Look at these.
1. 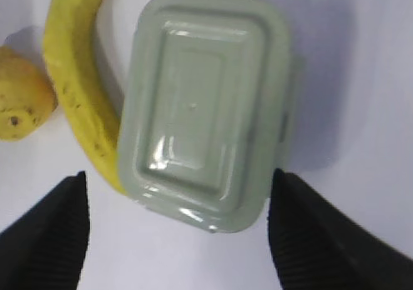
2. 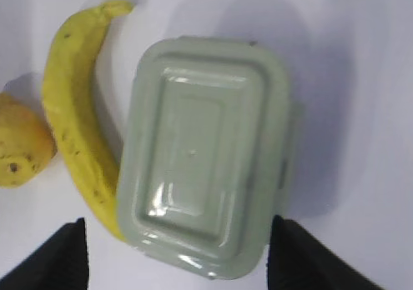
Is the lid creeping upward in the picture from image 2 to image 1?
yes

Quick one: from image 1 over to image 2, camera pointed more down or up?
up

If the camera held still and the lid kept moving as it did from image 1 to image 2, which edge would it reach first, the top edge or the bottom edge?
the bottom edge

